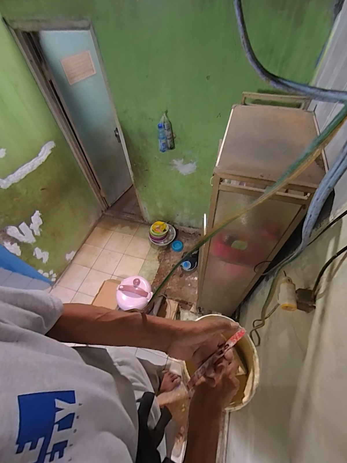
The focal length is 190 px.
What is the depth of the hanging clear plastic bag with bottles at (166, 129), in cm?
156.4
